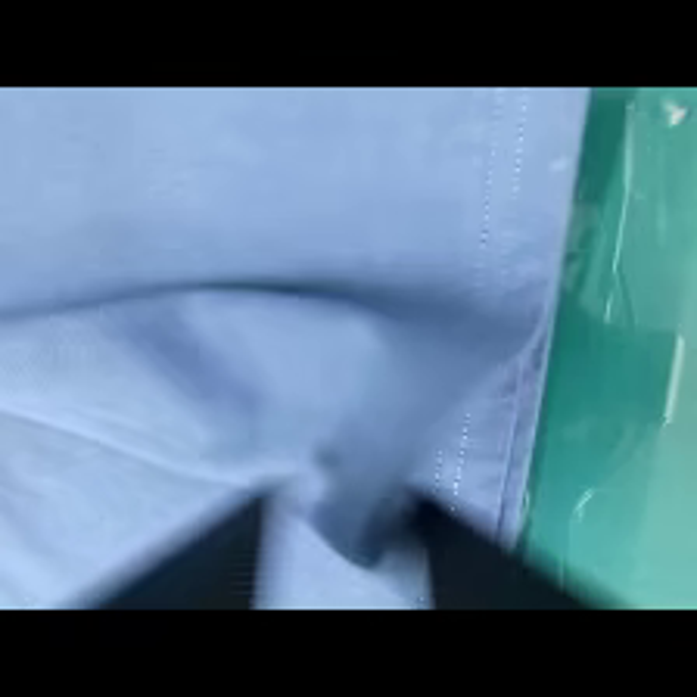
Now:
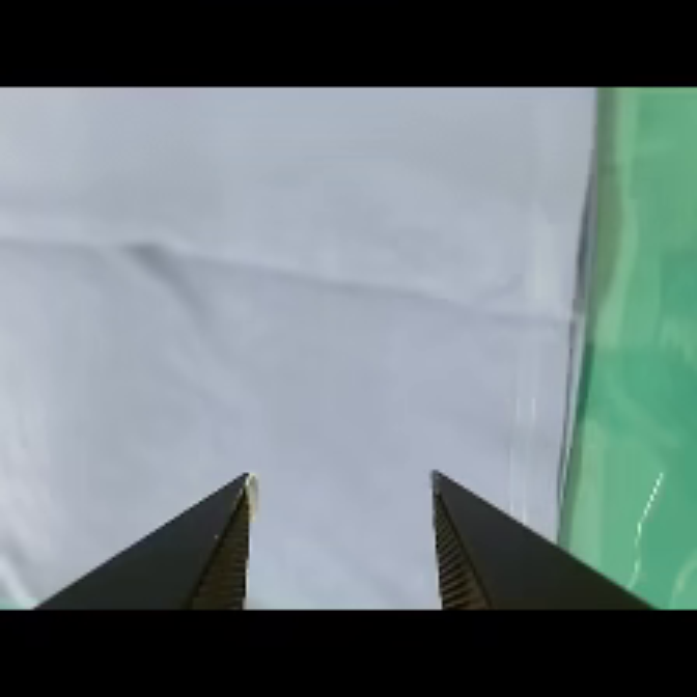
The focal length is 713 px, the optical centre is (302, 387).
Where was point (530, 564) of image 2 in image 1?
on the gripper
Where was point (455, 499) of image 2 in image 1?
on the gripper
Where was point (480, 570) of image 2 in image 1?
on the gripper
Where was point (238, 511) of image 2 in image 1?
on the gripper
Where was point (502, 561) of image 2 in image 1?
on the gripper
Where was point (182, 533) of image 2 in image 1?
on the gripper
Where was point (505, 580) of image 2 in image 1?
on the gripper
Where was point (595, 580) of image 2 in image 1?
on the gripper
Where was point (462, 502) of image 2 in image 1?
on the gripper
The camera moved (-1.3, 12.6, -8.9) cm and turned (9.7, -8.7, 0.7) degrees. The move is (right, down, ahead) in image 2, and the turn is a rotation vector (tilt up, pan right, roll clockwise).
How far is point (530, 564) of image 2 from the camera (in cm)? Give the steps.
Same point in image 1: it moves with the camera, so can't triangulate
Depth by eye ≈ 11.8 cm
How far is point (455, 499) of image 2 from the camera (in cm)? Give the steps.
Same point in image 1: it moves with the camera, so can't triangulate
Depth by eye ≈ 15.5 cm
